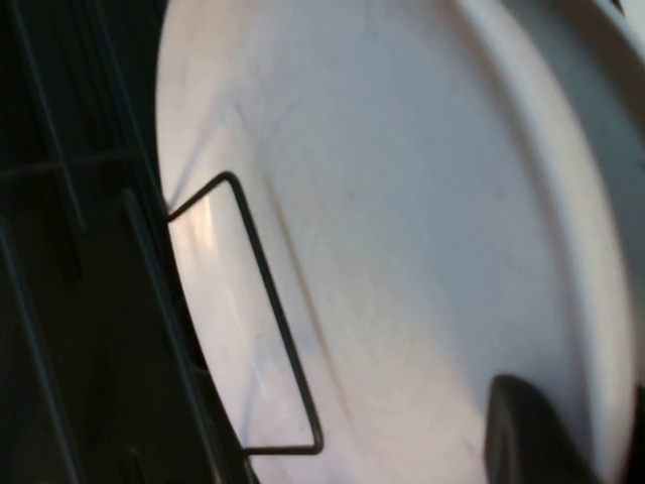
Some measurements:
Identify whichever of the point at column 530, row 391 and the point at column 479, row 455 lies farther from the camera. Answer in a sentence.
Answer: From the camera's viewpoint, the farther of the point at column 530, row 391 and the point at column 479, row 455 is the point at column 479, row 455.
Camera-to-point at column 546, row 435 range? Answer in a sentence.
Answer: Relative to the camera, the point at column 546, row 435 sits at a depth of 4 inches.
How far off is the point at column 513, row 425 from whoever took this picture? Answer in a sentence.
Answer: The range from the camera to the point at column 513, row 425 is 4 inches.
